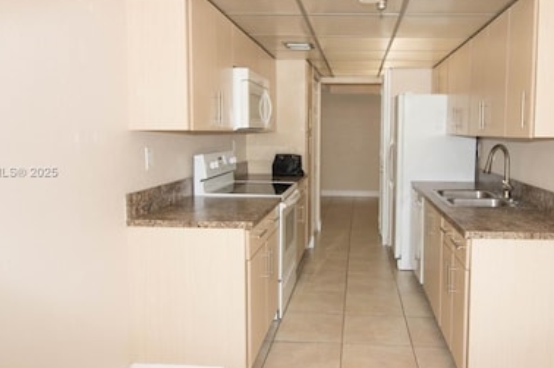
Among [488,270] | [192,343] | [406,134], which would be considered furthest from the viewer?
[406,134]

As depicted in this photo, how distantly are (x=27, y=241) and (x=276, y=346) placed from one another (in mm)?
1671

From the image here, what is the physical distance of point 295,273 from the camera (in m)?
3.87

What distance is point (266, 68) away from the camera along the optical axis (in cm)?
434

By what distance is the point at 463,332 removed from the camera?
7.01ft

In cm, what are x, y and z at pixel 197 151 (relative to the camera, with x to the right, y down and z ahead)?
(-59, -25, 344)

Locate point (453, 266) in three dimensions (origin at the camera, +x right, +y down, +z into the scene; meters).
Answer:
(1.01, 0.47, 2.36)

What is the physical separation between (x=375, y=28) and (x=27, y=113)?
2280 mm

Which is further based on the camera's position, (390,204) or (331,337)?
(390,204)

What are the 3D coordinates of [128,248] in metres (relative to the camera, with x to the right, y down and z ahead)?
(-0.77, 0.34, 2.43)

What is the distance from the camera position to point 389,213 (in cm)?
508

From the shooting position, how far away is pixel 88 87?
2085mm

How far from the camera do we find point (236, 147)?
15.4 feet

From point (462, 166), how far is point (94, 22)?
11.1ft

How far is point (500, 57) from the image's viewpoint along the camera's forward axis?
2489 mm

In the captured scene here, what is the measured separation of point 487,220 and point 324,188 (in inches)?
291

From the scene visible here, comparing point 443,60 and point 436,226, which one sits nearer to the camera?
point 436,226

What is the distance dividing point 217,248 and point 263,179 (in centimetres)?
212

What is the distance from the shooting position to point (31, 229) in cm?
175

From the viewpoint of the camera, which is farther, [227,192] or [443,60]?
[443,60]

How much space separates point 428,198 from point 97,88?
90.8 inches

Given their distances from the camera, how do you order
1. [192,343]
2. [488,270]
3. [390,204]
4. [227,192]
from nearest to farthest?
[488,270]
[192,343]
[227,192]
[390,204]

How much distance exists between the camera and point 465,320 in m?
2.12
